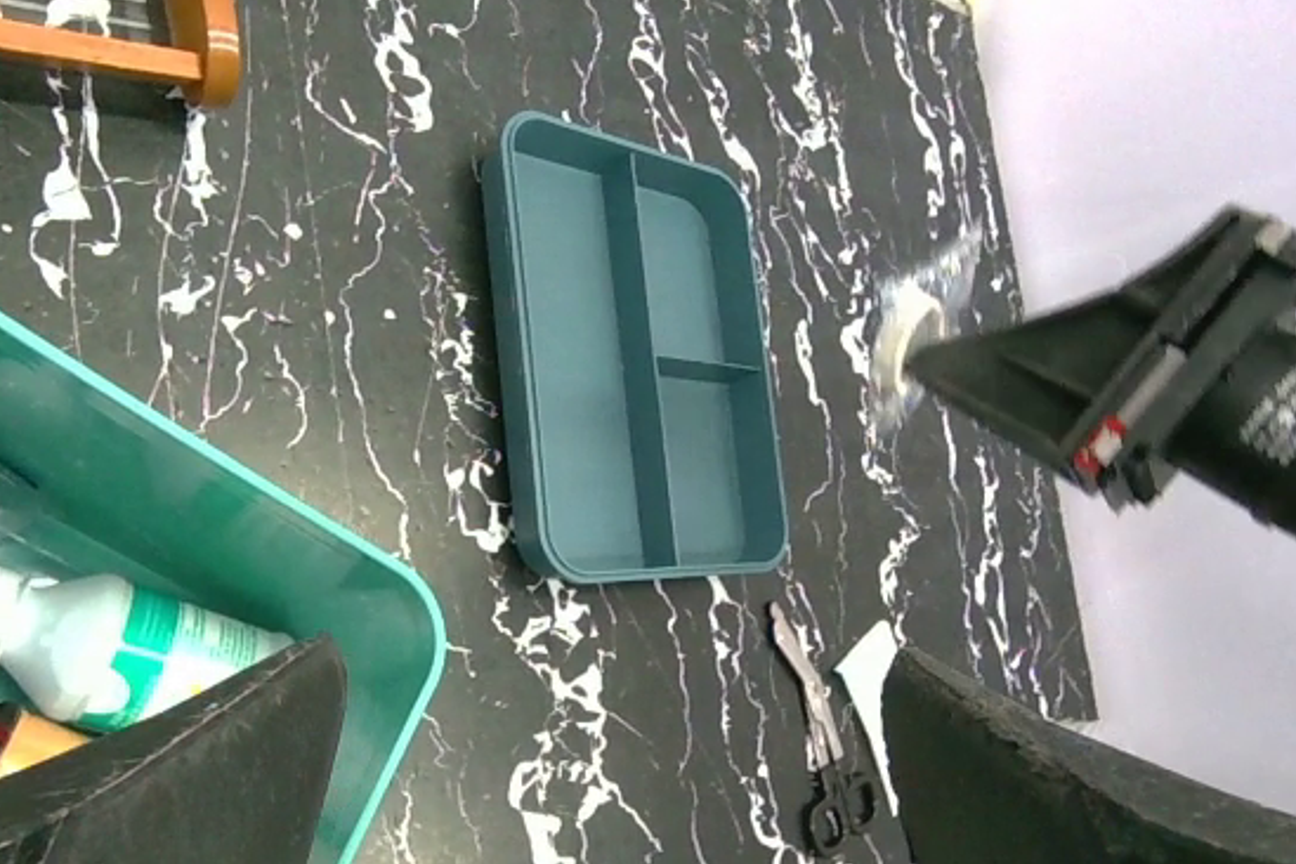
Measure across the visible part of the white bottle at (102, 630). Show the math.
Actual span ≈ 4.2 cm
Edges: (71, 720), (120, 579)
Apparent span = √((120 − 71)² + (720 − 579)²) = 149 px
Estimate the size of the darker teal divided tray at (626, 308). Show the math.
Actual span ≈ 21.4 cm
Edges: (615, 139), (654, 576)
Apparent span = √((654 − 615)² + (576 − 139)²) = 439 px
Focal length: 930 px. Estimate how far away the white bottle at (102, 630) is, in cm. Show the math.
Distance = focal length × actual span / apparent span = 930 × 4.2 / 149 = 26.2 cm
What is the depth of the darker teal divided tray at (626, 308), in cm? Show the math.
Distance = focal length × actual span / apparent span = 930 × 21.4 / 439 = 45.3 cm
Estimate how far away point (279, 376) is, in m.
0.356
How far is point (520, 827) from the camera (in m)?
0.395
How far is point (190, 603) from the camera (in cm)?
31.5
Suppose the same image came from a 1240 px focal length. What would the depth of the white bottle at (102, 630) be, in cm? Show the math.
Distance = focal length × actual span / apparent span = 1240 × 4.2 / 149 = 35.0 cm
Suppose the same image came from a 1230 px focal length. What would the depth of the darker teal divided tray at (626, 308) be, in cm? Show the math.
Distance = focal length × actual span / apparent span = 1230 × 21.4 / 439 = 60.0 cm
